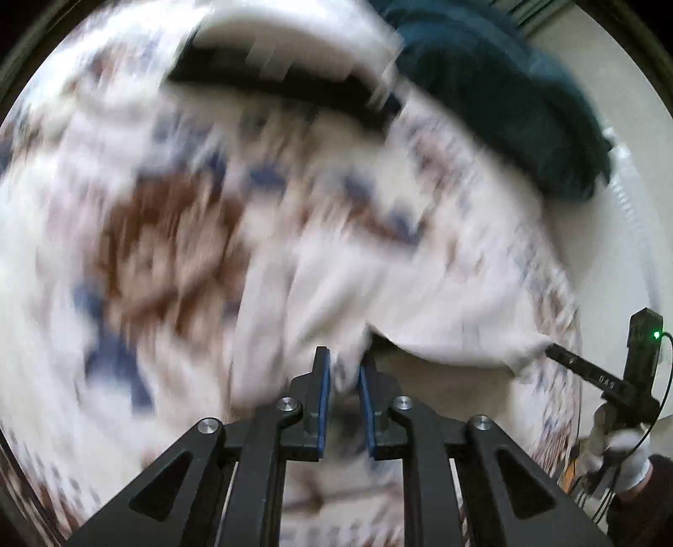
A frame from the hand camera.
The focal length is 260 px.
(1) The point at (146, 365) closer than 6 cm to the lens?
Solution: no
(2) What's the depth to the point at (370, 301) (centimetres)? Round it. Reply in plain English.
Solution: In this image, the depth of the point at (370, 301) is roughly 18 cm.
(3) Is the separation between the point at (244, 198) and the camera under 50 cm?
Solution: yes
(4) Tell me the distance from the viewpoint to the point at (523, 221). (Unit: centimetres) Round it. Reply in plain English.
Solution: The camera depth at the point at (523, 221) is 47 cm.
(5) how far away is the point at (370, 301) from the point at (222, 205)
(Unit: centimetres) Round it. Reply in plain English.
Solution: In the real scene, the point at (222, 205) and the point at (370, 301) are separated by 15 cm, point to point.
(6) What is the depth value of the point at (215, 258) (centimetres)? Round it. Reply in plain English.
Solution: The point at (215, 258) lies at roughly 18 cm from the camera.
